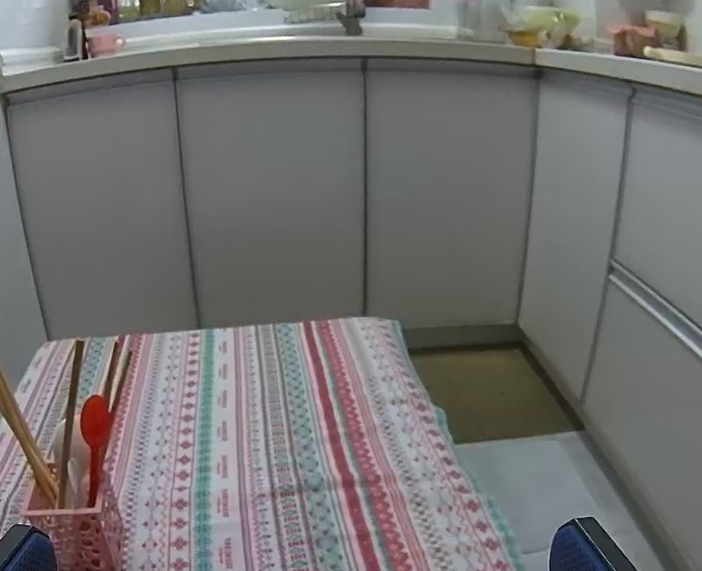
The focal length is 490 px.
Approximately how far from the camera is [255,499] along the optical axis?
591mm

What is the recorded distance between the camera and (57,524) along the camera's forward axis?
42.2 cm

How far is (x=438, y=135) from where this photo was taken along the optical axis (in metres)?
1.339

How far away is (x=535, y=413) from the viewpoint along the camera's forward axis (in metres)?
1.325

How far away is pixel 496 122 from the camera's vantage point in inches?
53.36

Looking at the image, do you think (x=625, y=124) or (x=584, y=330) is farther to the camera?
(x=584, y=330)

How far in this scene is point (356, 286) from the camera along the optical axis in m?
1.450

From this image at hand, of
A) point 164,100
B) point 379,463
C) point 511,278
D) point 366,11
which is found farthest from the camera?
point 366,11

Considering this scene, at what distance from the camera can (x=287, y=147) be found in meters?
1.273

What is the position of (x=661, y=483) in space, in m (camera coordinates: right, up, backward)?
(0.589, -0.351, -0.890)

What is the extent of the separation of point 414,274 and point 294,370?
69.6 cm

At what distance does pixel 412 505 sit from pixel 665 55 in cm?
145.6

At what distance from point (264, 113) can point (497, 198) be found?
632mm

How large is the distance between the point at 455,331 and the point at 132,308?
877 mm

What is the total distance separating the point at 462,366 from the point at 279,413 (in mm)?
863

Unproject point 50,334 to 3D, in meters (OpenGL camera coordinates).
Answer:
(-0.772, -0.113, -1.298)

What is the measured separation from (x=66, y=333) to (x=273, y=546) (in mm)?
1033

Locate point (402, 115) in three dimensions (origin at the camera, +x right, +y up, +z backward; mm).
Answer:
(127, 406, -1301)

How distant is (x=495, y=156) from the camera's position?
1391mm

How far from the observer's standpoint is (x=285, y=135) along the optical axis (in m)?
1.260

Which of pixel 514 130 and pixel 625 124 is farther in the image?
pixel 514 130

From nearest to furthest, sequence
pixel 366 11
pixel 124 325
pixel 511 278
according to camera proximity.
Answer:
1. pixel 124 325
2. pixel 511 278
3. pixel 366 11

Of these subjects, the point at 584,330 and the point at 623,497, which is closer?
the point at 623,497
